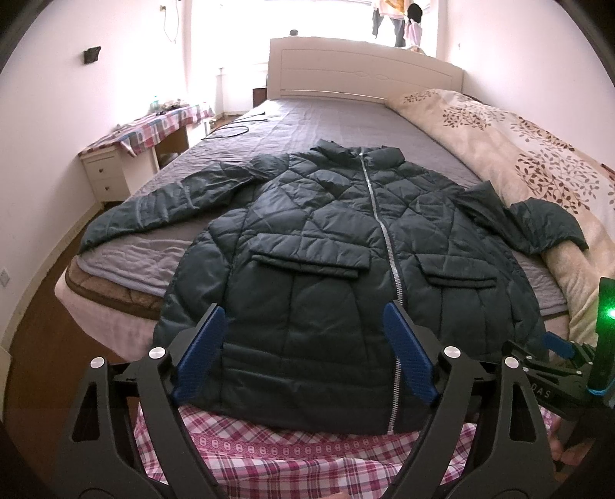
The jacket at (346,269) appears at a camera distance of 26 centimetres.
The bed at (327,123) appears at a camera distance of 96 centimetres.
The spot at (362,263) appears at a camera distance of 26 centimetres.
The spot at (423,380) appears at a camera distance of 6 centimetres.
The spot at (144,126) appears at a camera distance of 112 centimetres.
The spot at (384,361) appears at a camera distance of 20 centimetres.
